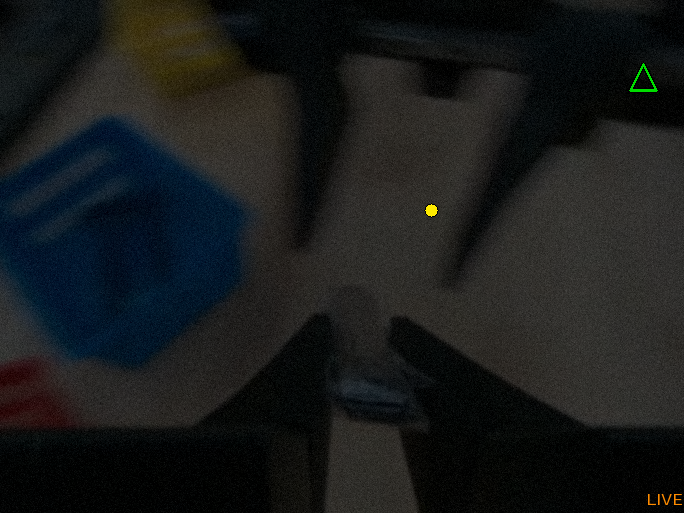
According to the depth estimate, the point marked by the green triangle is 13.5 centimeters from the camera.
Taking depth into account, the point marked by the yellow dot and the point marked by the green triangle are 17.9 centimeters apart.
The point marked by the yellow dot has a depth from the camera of 31.1 centimeters.
